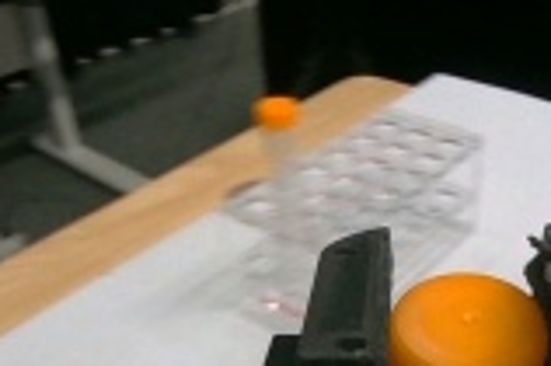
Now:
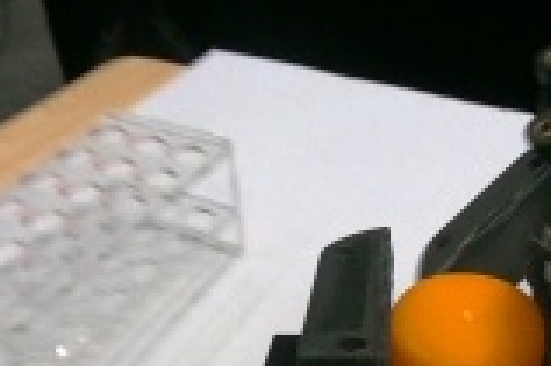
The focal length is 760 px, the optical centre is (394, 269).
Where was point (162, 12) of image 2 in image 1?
[359, 44]
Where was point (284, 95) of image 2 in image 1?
[499, 114]
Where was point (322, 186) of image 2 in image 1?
[535, 187]
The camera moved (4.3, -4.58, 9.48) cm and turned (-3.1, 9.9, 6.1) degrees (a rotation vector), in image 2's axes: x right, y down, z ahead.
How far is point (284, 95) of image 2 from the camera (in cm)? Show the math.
Same point in image 1: (499, 114)
Lens distortion: small
With the camera's turn undone = (499, 114) rotated by (3.1, -9.9, -6.1) degrees = (348, 68)
Shift in x = 348 - 284 = 64 px
Pixels from centre = 348 - 394 = -46 px
Depth = (focal length * move right - pixels from centre * move ahead) / shift = (760 * 4.3 - (-46) * 9.48) / 64 = (3268 - (-436.08)) / 64 = 3704.08 / 64 = 57.9 cm
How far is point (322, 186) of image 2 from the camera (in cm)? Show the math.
Same point in image 1: (535, 187)
Lens distortion: small
With the camera's turn undone = (535, 187) rotated by (3.1, -9.9, -6.1) degrees = (391, 139)
Shift in x = 391 - 322 = 69 px
Pixels from centre = 391 - 394 = -3 px
Depth = (focal length * move right - pixels from centre * move ahead) / shift = (760 * 4.3 - (-3) * 9.48) / 69 = (3268 - (-28.44)) / 69 = 3296.44 / 69 = 47.8 cm
